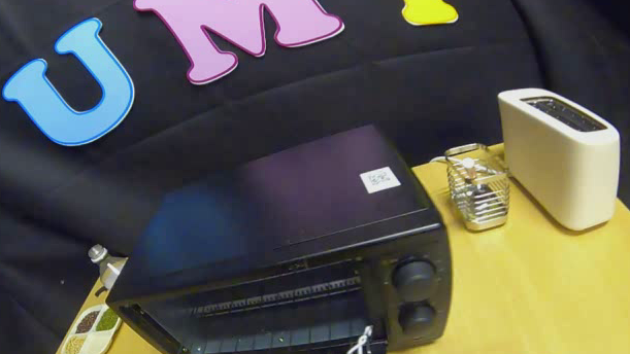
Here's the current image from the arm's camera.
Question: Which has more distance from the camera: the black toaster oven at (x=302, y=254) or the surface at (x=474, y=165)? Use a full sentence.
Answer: Between the surface at (x=474, y=165) and the black toaster oven at (x=302, y=254), the more distant from the lens is the surface at (x=474, y=165).

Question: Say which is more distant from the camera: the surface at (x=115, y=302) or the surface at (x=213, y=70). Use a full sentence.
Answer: Looking at the surface at (x=115, y=302) and the surface at (x=213, y=70), the one further back is the surface at (x=213, y=70).

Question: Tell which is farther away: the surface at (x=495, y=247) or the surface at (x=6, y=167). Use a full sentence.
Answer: Comparing the surface at (x=6, y=167) and the surface at (x=495, y=247), the more distant object is the surface at (x=6, y=167).

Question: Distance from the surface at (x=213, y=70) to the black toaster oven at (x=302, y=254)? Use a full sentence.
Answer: Measured in 3D, the distance from the black toaster oven at (x=302, y=254) to the surface at (x=213, y=70) is 555 mm.

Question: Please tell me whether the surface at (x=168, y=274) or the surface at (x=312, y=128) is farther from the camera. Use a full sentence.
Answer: Between the surface at (x=168, y=274) and the surface at (x=312, y=128), the object deeper in the scene is the surface at (x=312, y=128).

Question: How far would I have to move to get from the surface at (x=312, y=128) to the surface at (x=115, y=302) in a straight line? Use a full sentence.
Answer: The segment joining the surface at (x=312, y=128) and the surface at (x=115, y=302) has a length of 568 mm.

